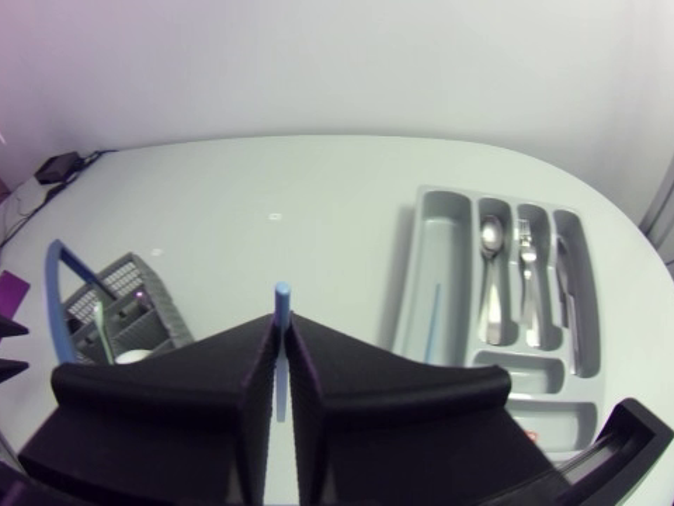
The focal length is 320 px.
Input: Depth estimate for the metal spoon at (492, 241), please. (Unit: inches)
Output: approximately 17.1 inches
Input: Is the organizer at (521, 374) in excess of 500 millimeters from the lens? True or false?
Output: false
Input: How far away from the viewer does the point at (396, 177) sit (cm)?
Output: approximately 57.1 centimeters
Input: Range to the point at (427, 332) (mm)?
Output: approximately 384 millimeters
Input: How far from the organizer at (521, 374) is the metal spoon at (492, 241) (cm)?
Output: approximately 19.8 centimeters
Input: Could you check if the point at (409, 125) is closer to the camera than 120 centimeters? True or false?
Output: true
